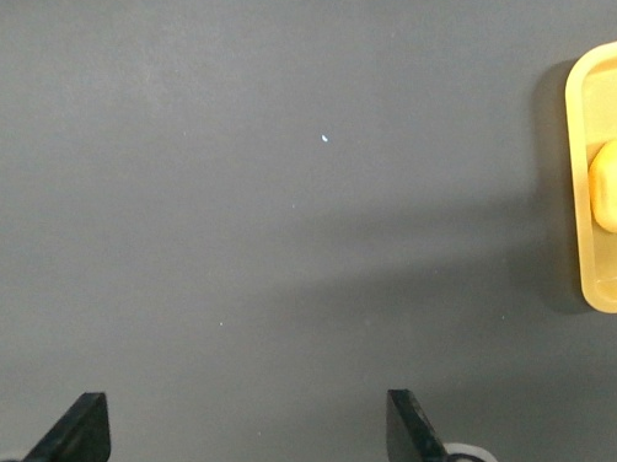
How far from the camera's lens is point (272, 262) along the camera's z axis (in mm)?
504

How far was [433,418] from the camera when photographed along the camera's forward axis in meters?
0.555

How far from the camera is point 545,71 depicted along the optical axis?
0.475 metres

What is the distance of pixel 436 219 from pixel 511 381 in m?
0.213

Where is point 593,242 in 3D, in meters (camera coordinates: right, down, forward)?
(0.283, 0.012, 0.489)

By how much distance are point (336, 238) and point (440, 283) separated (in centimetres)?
12.3

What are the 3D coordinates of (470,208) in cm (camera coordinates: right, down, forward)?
(16.6, -2.3, 50.2)

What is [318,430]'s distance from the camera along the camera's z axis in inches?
21.75

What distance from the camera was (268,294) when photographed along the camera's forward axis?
0.512 meters

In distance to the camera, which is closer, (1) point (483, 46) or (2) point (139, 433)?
(1) point (483, 46)

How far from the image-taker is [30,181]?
1.547 ft

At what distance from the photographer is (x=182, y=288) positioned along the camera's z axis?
0.505 meters

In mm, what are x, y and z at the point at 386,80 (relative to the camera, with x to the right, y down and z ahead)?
(75, -146, 469)

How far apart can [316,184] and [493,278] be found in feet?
0.709

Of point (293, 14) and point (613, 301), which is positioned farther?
point (613, 301)

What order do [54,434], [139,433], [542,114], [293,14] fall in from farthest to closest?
[139,433] → [542,114] → [293,14] → [54,434]

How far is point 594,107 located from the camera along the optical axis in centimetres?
48.1

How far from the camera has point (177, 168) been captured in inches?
18.79

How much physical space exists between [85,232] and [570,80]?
49.7cm

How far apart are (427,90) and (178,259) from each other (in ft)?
0.998

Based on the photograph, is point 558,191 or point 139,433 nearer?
point 558,191

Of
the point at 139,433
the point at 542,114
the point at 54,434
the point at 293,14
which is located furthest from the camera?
the point at 139,433

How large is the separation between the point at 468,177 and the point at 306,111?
178 mm
